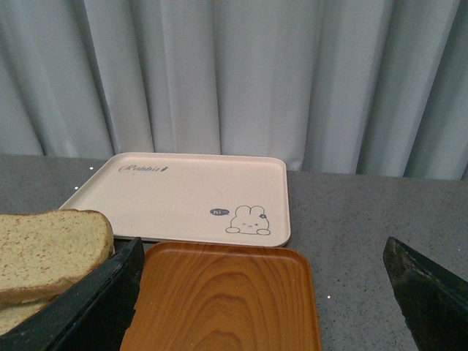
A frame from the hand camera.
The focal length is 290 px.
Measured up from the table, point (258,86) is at 6.8 in.
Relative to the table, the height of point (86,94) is 6.0 in.
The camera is 11.9 in above the table.
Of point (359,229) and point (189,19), point (189,19) is higher.
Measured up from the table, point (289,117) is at 4.5 in.
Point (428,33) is 10.4 in above the table.
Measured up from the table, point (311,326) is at 0.0 in.
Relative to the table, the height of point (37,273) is 2.5 in.
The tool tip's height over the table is 9.1 in.
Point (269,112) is 4.9 in above the table.
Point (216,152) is 1.2 in above the table.
